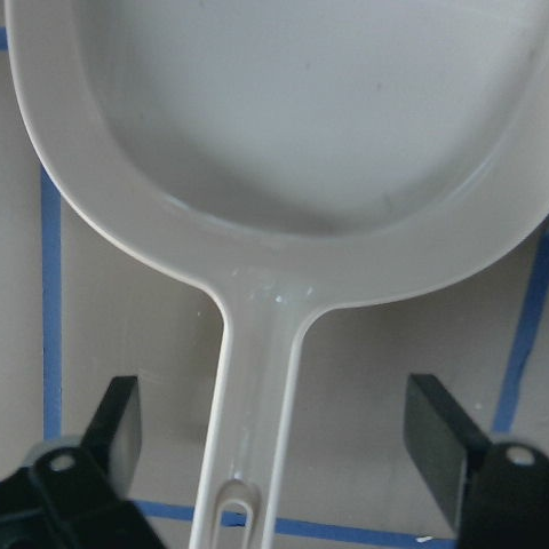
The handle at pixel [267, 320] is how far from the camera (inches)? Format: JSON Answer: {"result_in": 8.5}
